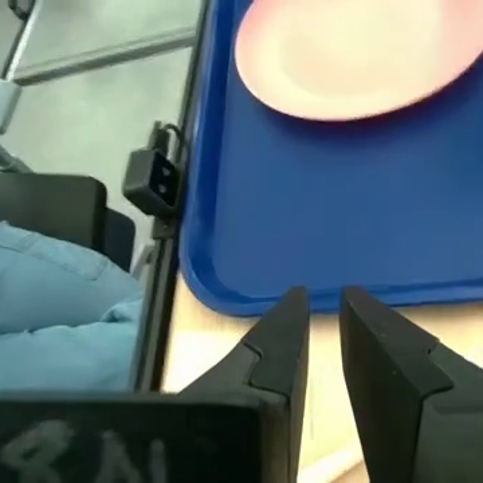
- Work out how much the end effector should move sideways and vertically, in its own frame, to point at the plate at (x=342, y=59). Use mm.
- 48 mm to the right, then 74 mm up
